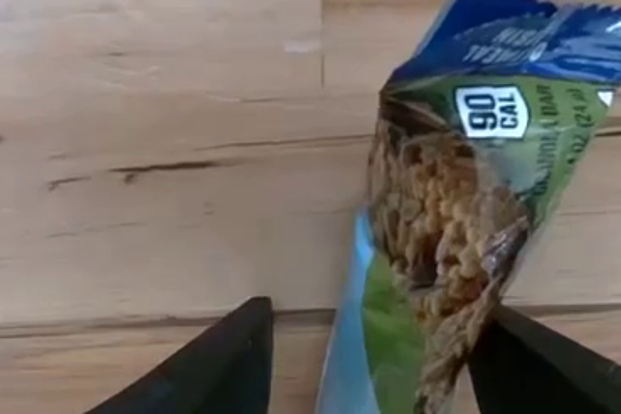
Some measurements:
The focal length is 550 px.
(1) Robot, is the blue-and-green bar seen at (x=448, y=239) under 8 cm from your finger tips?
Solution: yes
